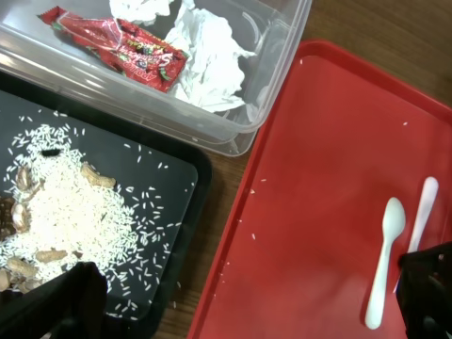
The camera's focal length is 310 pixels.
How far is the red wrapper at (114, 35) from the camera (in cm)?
31.0
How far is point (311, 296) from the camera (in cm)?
34.5
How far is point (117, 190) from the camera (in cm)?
30.0
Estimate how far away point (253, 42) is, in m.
0.353
